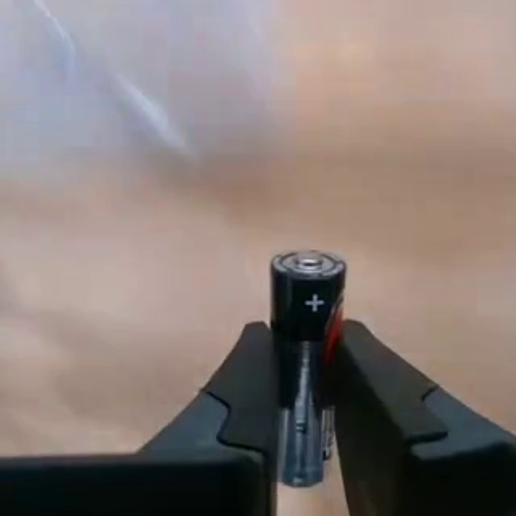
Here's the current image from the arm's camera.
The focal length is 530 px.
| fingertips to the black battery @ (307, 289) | 24 millimeters. |
